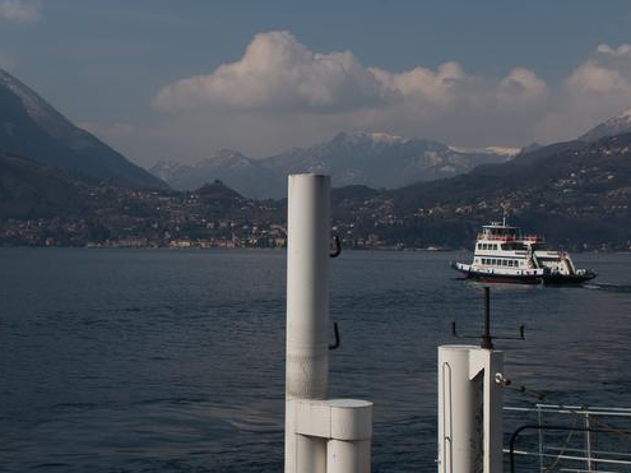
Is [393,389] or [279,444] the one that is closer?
[279,444]

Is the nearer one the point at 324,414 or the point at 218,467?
the point at 324,414

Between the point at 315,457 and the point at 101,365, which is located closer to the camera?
the point at 315,457

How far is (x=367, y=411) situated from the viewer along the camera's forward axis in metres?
15.9

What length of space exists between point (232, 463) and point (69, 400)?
58.6 feet

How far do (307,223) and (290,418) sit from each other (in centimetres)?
306

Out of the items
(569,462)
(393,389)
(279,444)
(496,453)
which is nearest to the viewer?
(496,453)

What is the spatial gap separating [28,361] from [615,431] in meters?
59.4

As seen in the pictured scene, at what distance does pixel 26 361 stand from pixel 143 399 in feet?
61.9

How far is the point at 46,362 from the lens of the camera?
71738mm

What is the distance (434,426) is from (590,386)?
19.8 meters

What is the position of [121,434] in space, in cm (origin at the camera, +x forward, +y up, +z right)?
(4699, -894, -873)

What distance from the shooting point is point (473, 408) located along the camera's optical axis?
15.9 meters

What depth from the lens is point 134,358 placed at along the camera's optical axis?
246 feet

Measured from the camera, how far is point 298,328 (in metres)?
17.0

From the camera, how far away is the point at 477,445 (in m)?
15.9

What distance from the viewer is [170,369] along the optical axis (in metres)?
69.8

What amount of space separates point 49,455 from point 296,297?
2851 cm

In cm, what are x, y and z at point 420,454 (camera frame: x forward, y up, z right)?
(4277, -856, 395)

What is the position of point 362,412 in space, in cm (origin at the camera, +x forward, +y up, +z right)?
(1599, -261, 65)

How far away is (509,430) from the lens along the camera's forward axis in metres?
46.1

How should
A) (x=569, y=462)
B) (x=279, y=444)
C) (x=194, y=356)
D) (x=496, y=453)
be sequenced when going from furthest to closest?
(x=194, y=356) → (x=279, y=444) → (x=569, y=462) → (x=496, y=453)

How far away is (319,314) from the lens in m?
17.1
